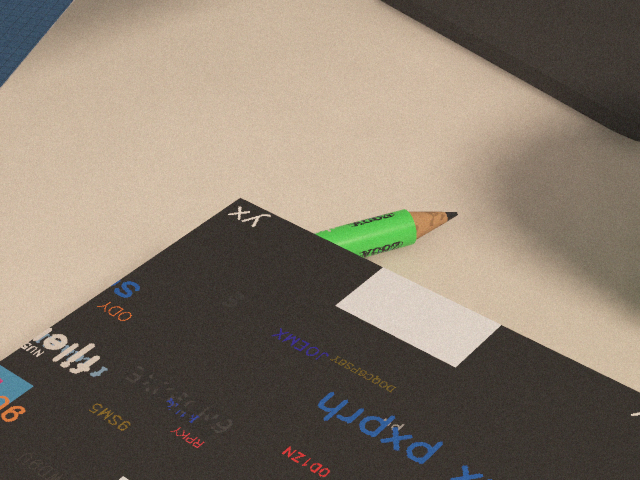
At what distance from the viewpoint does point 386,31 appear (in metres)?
0.492

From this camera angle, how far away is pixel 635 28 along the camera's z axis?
47.7 centimetres

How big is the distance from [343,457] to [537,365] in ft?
0.163

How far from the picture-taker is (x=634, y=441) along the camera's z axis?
290 millimetres

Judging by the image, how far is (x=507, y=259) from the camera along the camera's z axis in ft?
1.289

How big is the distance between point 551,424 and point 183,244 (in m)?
0.098

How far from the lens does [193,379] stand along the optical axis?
0.302 meters

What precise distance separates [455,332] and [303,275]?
0.125 feet

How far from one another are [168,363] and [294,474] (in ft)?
0.136

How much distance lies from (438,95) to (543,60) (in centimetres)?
3.5

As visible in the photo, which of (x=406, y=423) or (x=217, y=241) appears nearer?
(x=406, y=423)

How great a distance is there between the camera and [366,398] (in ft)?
0.980

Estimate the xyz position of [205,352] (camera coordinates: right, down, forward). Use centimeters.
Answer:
(-2.4, 2.4, 30.9)

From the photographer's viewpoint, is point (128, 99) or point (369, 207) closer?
point (369, 207)

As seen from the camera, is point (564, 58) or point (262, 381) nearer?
point (262, 381)

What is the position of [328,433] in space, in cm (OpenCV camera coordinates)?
(0.2, 3.9, 29.0)

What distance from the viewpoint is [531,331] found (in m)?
0.369

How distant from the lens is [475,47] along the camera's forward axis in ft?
1.565

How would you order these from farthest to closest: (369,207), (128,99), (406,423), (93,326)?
(128,99)
(369,207)
(93,326)
(406,423)

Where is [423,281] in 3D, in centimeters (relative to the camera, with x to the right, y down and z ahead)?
(2.7, 1.1, 38.5)

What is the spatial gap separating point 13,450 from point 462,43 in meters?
0.247

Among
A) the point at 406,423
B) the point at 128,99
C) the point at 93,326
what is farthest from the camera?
the point at 128,99

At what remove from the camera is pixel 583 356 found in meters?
0.362
